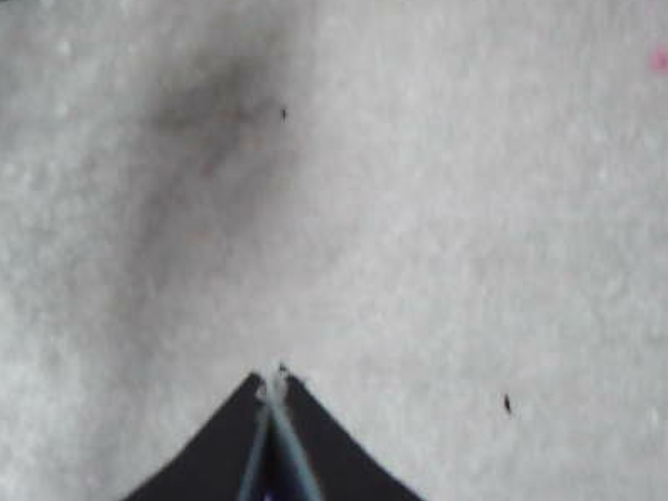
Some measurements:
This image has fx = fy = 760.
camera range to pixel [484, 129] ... 310 millimeters
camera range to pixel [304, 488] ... 93 millimeters
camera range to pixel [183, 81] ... 394 millimeters
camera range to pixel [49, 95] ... 442 millimeters
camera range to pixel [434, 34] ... 331 millimeters
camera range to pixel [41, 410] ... 382 millimeters
